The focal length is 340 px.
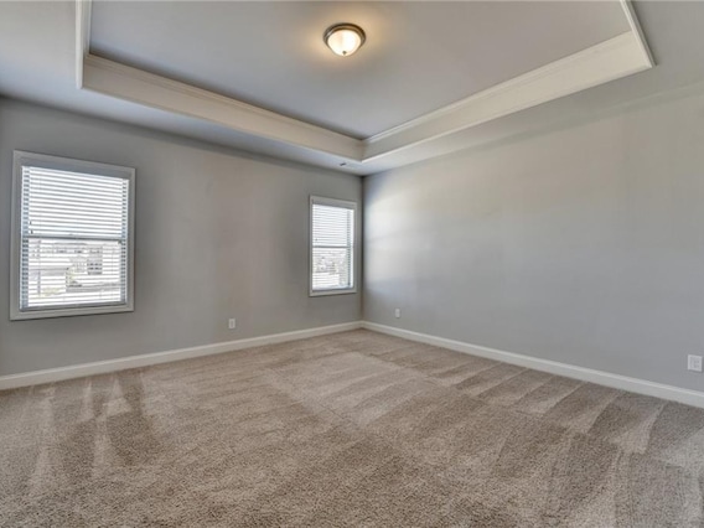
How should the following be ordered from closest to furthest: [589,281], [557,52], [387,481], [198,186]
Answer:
1. [387,481]
2. [557,52]
3. [589,281]
4. [198,186]

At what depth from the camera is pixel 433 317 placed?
15.9 feet

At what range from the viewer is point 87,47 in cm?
269

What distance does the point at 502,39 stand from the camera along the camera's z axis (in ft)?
8.59

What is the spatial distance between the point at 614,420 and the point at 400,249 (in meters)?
3.30

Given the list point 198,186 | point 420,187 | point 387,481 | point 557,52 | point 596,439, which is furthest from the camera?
point 420,187

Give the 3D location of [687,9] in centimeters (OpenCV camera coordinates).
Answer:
(199, -151, 205)

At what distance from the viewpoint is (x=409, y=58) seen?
2892 mm

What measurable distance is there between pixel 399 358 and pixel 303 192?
109 inches

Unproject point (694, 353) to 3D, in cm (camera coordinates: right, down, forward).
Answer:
(287, 75, 288)

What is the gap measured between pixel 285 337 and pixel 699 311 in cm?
443

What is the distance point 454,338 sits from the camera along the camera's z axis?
4.61 m

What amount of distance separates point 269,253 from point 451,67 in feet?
10.3

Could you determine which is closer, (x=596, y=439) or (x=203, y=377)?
(x=596, y=439)

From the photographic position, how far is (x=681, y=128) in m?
2.94

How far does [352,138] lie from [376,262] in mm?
2005

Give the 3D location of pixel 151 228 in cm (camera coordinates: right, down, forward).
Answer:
(-225, -40, 387)

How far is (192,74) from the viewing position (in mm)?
3144

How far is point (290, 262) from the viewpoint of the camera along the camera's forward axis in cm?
507

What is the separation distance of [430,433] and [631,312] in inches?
91.0

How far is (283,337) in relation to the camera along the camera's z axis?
4.94 metres

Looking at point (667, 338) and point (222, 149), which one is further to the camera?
point (222, 149)

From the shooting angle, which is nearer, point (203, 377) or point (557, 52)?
point (557, 52)
